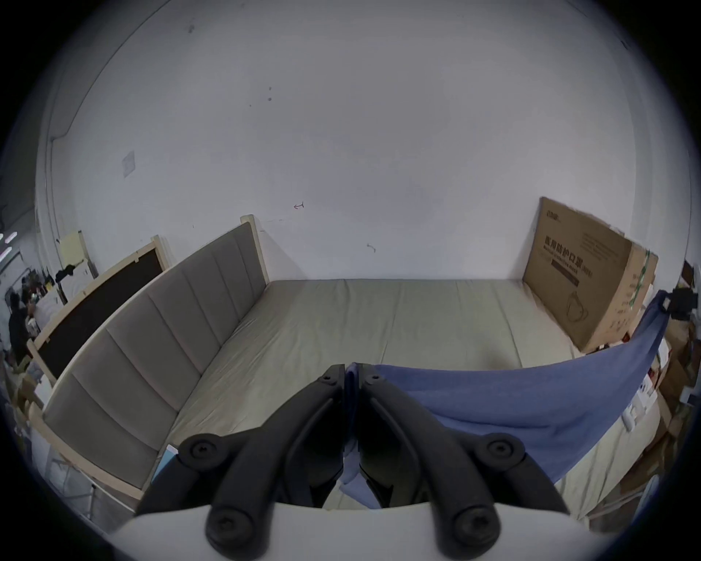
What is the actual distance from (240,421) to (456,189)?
118.2 centimetres

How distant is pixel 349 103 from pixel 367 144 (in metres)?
0.205

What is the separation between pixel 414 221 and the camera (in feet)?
2.971

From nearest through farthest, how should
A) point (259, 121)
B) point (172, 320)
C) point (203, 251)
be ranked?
1. point (172, 320)
2. point (203, 251)
3. point (259, 121)

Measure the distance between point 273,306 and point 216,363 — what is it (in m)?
0.364

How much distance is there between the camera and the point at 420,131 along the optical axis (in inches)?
27.38

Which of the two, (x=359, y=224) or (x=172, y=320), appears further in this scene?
(x=359, y=224)

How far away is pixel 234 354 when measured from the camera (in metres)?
0.652

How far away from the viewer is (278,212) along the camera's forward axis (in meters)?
0.939

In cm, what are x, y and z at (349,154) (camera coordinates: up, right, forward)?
(54.3, -0.6, 78.4)

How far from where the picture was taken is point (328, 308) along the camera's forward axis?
0.865 m

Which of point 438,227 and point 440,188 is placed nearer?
point 440,188

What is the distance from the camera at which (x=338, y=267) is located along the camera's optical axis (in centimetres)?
106.2

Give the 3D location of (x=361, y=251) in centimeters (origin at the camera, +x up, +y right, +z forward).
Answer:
(14.6, 5.3, 100.9)

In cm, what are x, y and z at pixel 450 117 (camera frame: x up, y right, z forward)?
(70.6, 42.8, 63.8)

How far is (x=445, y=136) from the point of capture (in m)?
0.690

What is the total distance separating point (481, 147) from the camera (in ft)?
2.240

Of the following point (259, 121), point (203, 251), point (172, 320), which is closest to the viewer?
point (172, 320)

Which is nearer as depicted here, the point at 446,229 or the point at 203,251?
the point at 203,251

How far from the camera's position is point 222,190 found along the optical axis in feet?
2.924

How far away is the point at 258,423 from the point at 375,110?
1.173 m

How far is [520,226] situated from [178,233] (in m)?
2.037

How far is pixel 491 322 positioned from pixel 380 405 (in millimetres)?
856
